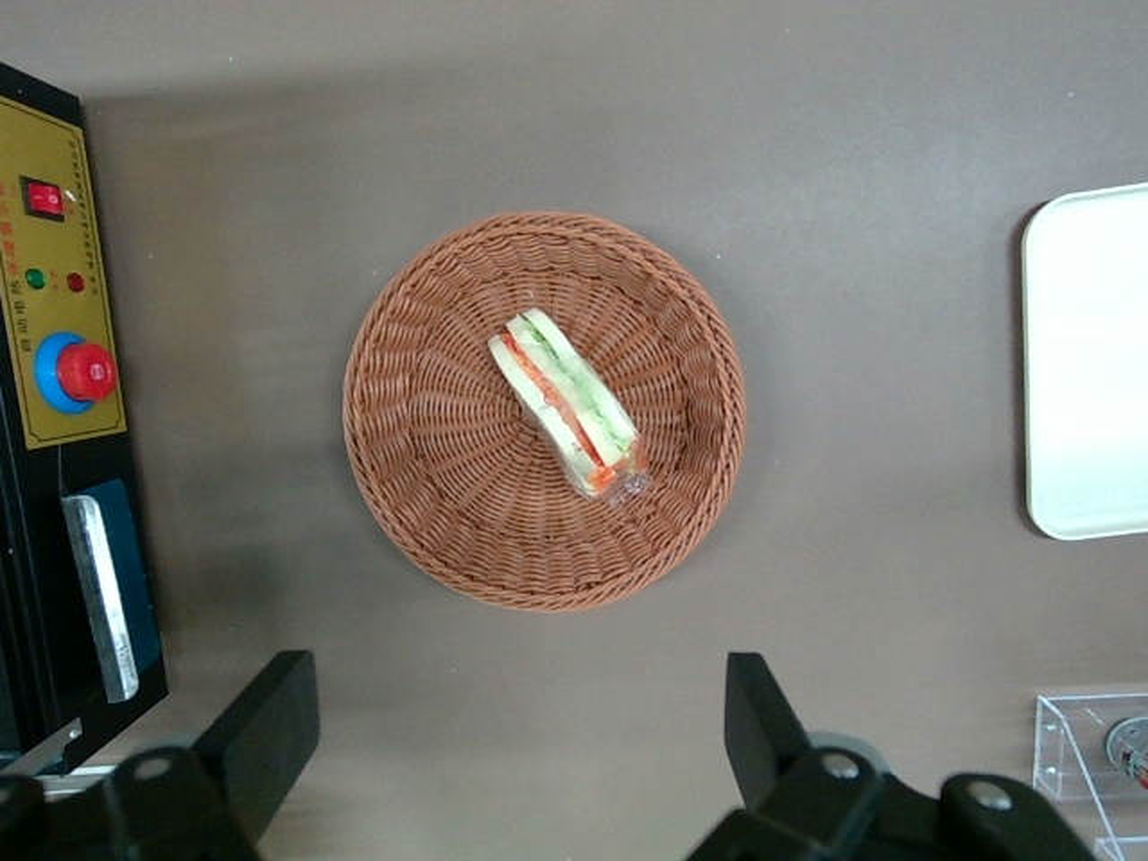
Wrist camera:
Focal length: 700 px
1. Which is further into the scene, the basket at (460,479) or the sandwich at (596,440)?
the basket
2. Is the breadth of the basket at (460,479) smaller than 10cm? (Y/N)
N
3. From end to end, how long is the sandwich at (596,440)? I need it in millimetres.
about 163mm
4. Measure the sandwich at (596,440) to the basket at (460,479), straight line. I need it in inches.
about 5.6in
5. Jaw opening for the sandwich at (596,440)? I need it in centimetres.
about 5.1cm
